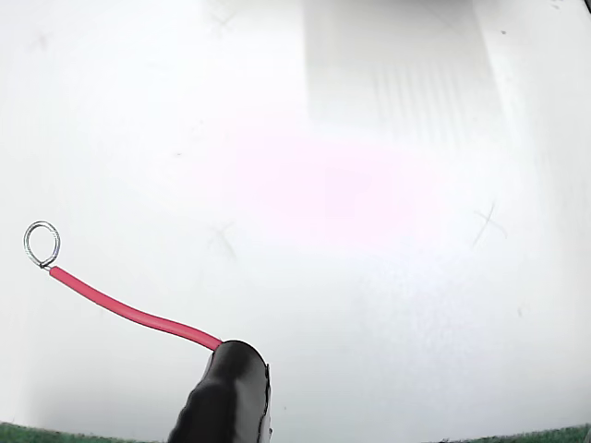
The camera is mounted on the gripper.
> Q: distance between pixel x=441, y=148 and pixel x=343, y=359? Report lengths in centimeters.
Approximately 10.2 centimeters.
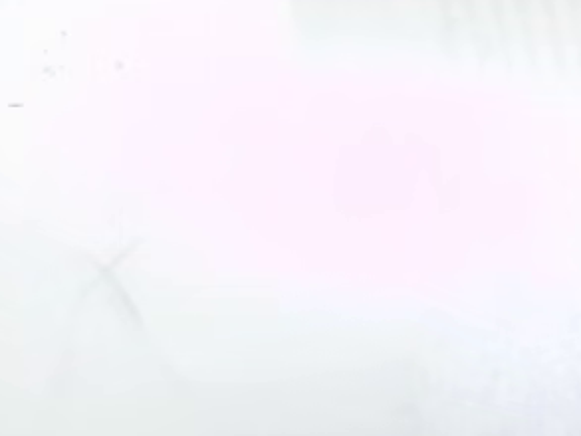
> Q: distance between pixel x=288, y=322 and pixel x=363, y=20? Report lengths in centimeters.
Approximately 6.7 centimeters.
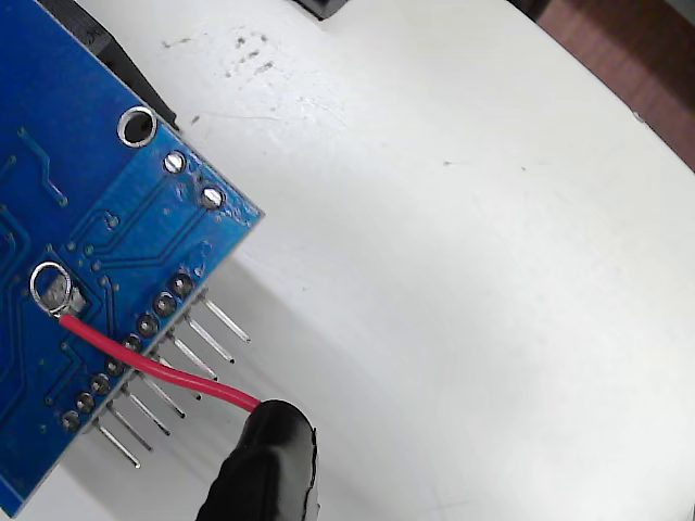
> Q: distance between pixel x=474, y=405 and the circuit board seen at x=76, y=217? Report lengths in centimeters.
Approximately 9.4 centimeters.
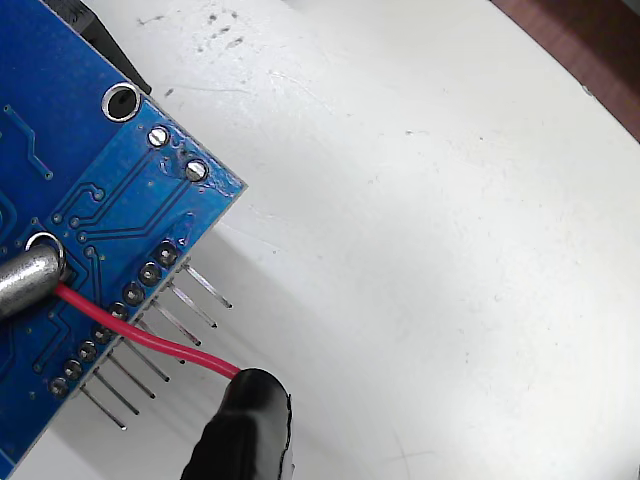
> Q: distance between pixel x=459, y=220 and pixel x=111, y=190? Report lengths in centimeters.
Approximately 8.6 centimeters.
